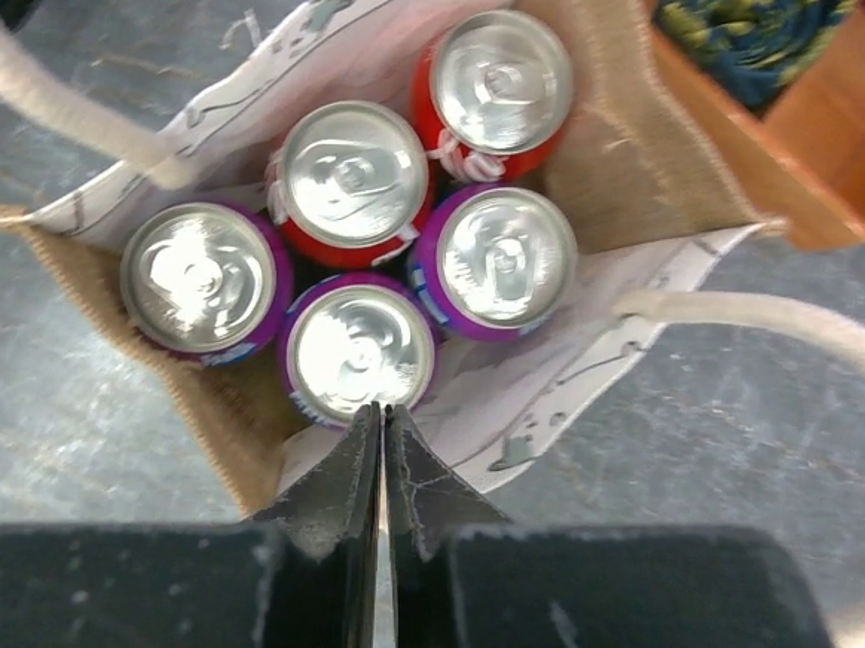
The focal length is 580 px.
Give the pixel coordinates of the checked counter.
This photo doesn't show any checked counter.
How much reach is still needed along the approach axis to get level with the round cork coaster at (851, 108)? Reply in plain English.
There isn't a round cork coaster in this view.
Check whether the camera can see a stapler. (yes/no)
No
